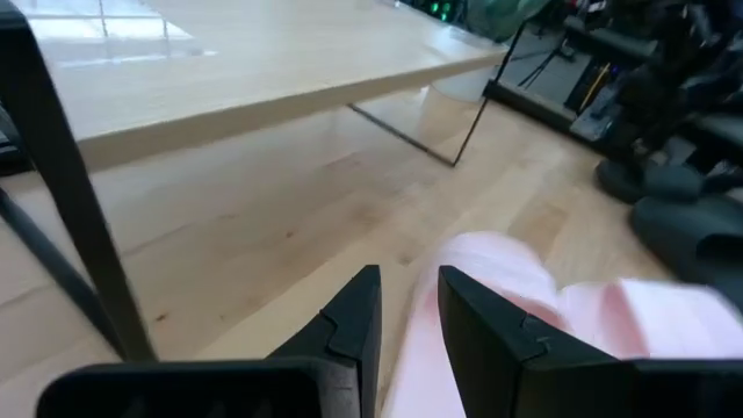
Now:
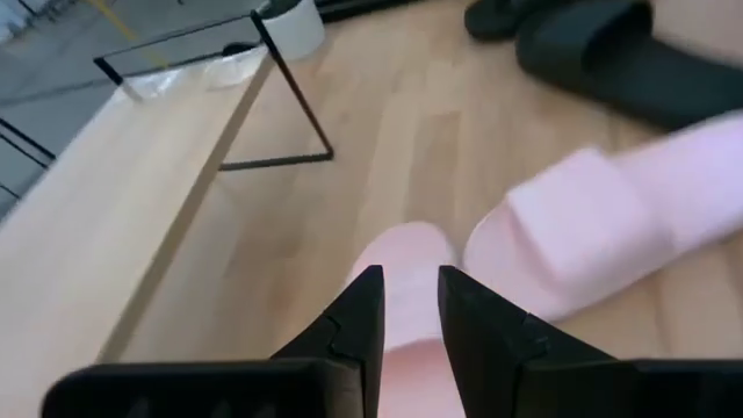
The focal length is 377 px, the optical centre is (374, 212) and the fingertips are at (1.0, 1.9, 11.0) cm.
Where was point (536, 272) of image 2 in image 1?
[626, 340]
